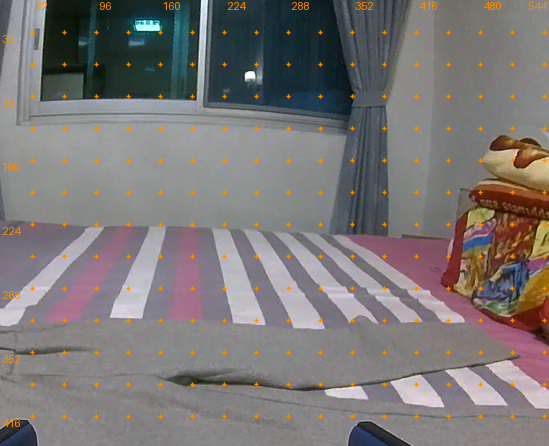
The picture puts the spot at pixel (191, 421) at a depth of 0.47 meters.
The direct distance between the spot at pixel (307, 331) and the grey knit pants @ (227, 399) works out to 0.27 meters.
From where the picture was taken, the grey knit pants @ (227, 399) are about 0.52 meters away.
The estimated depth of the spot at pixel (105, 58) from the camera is 2.20 meters.
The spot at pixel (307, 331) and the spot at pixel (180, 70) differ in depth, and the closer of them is the spot at pixel (307, 331).
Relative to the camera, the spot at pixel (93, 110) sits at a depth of 2.19 meters.
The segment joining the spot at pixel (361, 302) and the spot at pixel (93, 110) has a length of 1.78 meters.
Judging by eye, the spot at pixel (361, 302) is 0.96 meters from the camera.
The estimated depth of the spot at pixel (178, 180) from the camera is 2.31 meters.
